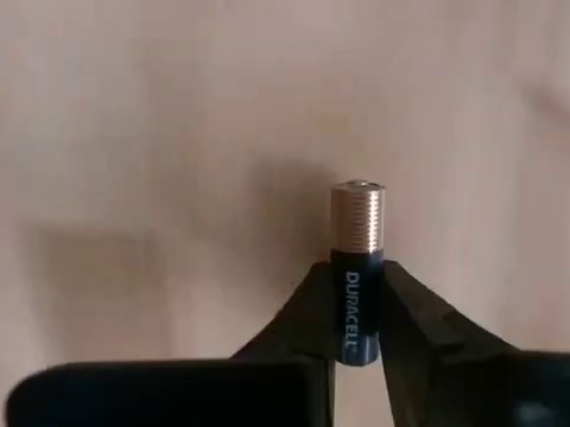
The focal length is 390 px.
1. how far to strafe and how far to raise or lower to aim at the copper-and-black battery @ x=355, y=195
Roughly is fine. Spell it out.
Left: zero centimetres, up: three centimetres
